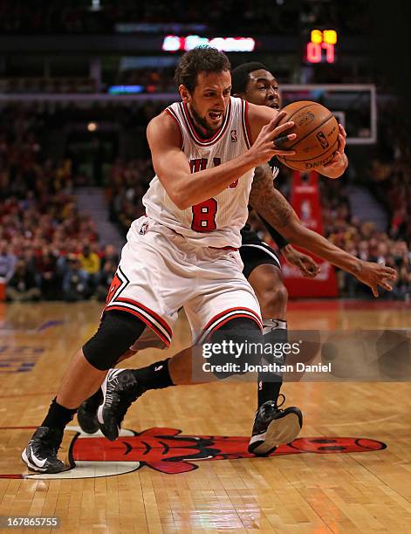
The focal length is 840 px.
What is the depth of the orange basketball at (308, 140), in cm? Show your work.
Edge pixels: (308, 100), (308, 170)
True size ≈ 31.2 cm
Size in pixels = 170 - 100 = 70 px
Distance = focal length · true size / size in pixels = 840 · 31.2 / 70 = 374.4 cm
